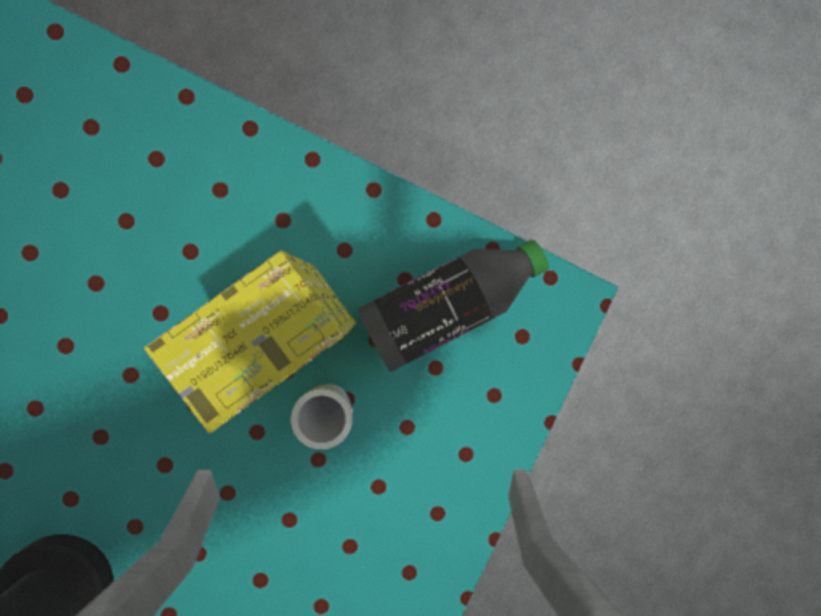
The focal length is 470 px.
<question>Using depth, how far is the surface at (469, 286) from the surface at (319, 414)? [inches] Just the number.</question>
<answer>6.7</answer>
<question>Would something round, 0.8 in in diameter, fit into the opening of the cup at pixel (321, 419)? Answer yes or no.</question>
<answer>yes</answer>
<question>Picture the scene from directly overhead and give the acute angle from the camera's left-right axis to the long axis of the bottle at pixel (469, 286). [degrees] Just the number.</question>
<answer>27</answer>
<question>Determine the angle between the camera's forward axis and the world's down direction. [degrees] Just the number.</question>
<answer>4</answer>
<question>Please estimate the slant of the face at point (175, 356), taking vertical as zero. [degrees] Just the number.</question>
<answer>90</answer>
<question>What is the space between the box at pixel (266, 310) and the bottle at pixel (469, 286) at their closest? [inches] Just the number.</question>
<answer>0.4</answer>
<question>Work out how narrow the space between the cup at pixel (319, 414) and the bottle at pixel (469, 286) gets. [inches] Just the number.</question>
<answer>1.6</answer>
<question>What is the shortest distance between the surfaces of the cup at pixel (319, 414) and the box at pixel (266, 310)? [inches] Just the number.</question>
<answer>0.8</answer>
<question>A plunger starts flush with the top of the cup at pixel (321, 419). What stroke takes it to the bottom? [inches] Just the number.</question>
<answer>2.5</answer>
